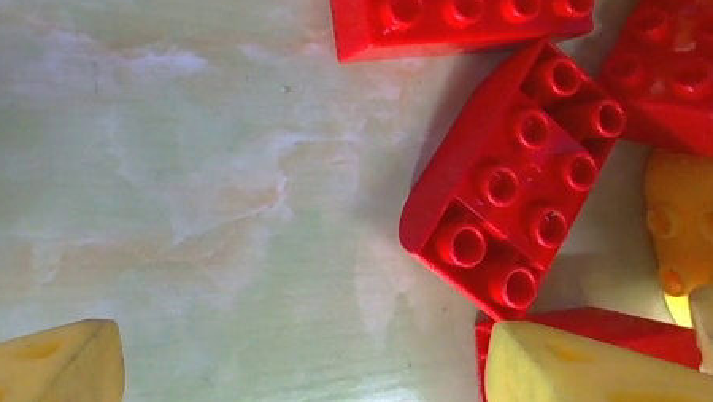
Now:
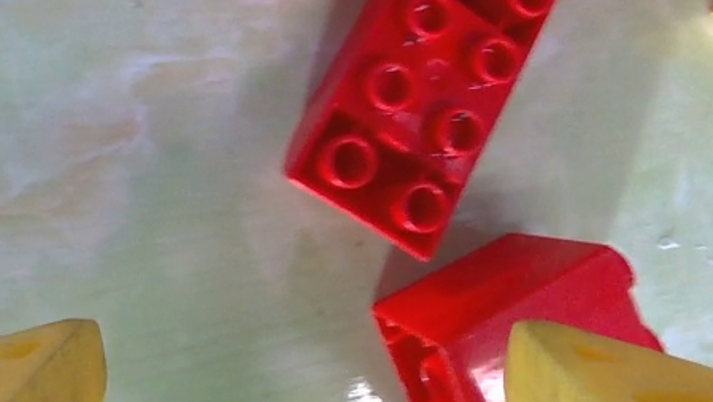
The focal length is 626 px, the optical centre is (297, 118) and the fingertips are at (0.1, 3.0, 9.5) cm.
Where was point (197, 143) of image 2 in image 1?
[324, 212]
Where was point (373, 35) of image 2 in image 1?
[488, 142]
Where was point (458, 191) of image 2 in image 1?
[542, 276]
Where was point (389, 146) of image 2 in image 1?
[494, 235]
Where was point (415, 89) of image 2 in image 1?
[518, 189]
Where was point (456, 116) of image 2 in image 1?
[548, 215]
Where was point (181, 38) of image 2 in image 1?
[319, 122]
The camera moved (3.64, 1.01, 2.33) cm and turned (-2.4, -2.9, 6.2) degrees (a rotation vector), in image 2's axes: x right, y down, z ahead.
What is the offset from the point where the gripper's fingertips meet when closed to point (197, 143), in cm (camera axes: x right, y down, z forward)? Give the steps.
In image 1: (324, 212)
Lens distortion: small
Without the rotation = (324, 212) rotated by (2.4, 2.9, -6.2) degrees = (364, 181)
Shift in x = 364 - 197 = 167 px
Pixels from centre = 364 - 297 = 67 px
Depth = (focal length * move right - pixels from centre * move ahead) / shift = (626 * 3.64 - 67 * 2.33) / 167 = (2278.64 - 156.11) / 167 = 2122.53 / 167 = 12.7 cm
Right of the camera = (x - centre x) * depth / focal length = (197 - 297) * 12.7 / 626 = -2.0 cm
Down from the camera = (y - centre y) * depth / focal length = (143 - 118) * 12.7 / 626 = 0.5 cm
Offset = (right, down, depth) - fingertips = (-2.0, 0.5, 12.7) - (0.1, 3.0, 9.5) = (-2.1, -2.5, 3.2) cm
Would closing now pinch that exact spot? no
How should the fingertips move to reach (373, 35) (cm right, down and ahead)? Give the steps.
In image 1: (488, 142)
Lens distortion: small
Without the rotation = (488, 142) rotated by (2.4, 2.9, -6.2) degrees = (523, 93)
Shift in x = 523 - 373 = 150 px
Pixels from centre = 523 - 297 = 226 px
Depth = (focal length * move right - pixels from centre * move ahead) / shift = (626 * 3.64 - 226 * 2.33) / 150 = (2278.64 - 526.58) / 150 = 1752.06 / 150 = 11.7 cm
Right of the camera = (x - centre x) * depth / focal length = (373 - 297) * 11.7 / 626 = 1.4 cm
Down from the camera = (y - centre y) * depth / focal length = (35 - 118) * 11.7 / 626 = -1.6 cm
Offset = (right, down, depth) - fingertips = (1.4, -1.6, 11.7) - (0.1, 3.0, 9.5) = (1.3, -4.6, 2.2) cm
Would closing now pinch that exact spot? no
